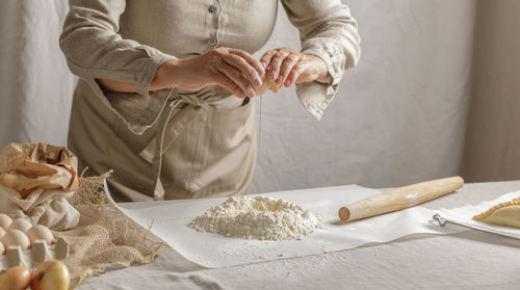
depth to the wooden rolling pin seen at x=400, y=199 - 178 cm
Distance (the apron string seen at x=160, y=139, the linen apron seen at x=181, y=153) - 11 cm
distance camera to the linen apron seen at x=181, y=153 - 206 cm
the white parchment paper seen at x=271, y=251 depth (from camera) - 152 cm
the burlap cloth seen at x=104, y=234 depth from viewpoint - 150 cm
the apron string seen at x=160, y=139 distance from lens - 196 cm
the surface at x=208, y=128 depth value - 207 cm
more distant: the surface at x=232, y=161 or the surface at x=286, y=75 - The surface at x=232, y=161
